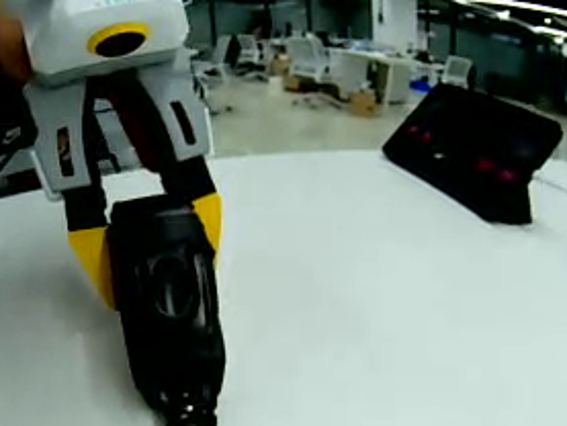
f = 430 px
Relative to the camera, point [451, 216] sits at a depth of 43 cm.
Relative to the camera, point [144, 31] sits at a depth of 18 cm.
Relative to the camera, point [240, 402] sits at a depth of 19 cm.
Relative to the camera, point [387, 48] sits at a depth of 516 cm.
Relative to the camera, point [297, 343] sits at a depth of 24 cm.
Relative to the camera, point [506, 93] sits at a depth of 493 cm.
